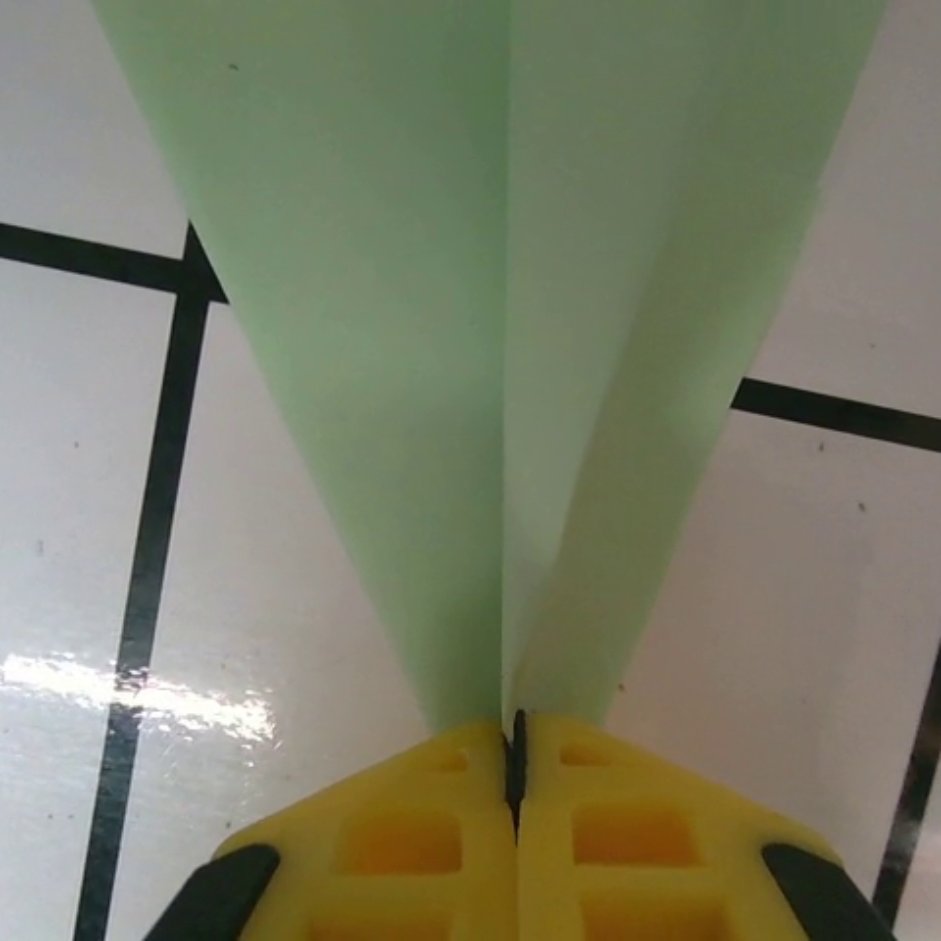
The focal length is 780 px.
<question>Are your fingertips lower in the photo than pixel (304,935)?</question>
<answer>Nope.</answer>
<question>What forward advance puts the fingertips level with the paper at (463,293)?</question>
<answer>Estimated 2.2cm.</answer>
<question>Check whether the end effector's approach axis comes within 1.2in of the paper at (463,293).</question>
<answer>Nope</answer>
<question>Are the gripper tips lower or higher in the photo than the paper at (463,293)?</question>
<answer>The gripper tips are lower in the photo.</answer>
